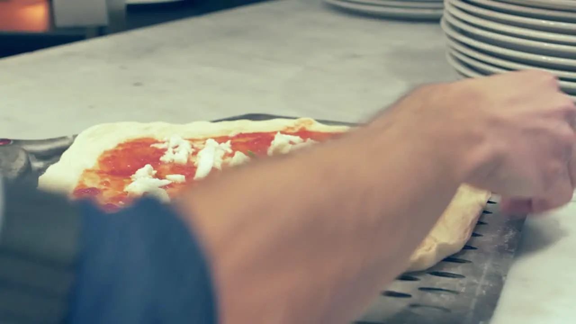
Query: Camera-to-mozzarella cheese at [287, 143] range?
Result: 893 millimeters
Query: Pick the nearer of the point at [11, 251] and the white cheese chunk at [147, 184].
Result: the point at [11, 251]
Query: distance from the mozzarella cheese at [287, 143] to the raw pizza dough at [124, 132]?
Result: 159 millimeters
